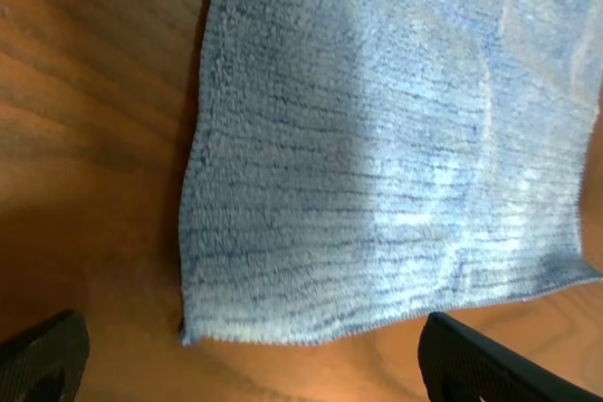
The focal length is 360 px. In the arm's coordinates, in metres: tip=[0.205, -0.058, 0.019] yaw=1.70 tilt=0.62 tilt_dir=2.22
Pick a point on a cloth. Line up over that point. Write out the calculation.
Cloth: pixel (398, 115)
Spot straight below the gripper: (198, 289)
Gap right in the picture ~ 0.093 m
Gap up in the picture ~ 0.062 m
Picture right, in the arm's axes = (cos(yaw), sin(yaw)) = (cos(1.70), sin(1.70)) = (-0.129, 0.992)
Picture up, in the arm's axes = (-sin(yaw), cos(yaw)) = (-0.992, -0.129)
Move = gap right * picture right + gap up * picture up = 0.093 * (-0.129, 0.992) + 0.062 * (-0.992, -0.129) = (-0.074, 0.084) m
New position = tip + move = (0.205, -0.058) + (-0.074, 0.084) = (0.131, 0.026) m
Length of the move = sqrt((-0.074)**2 + 0.084**2) = 0.112 m
Already lined up (within 0.02 m)? 0.112 >= 0.02, so no
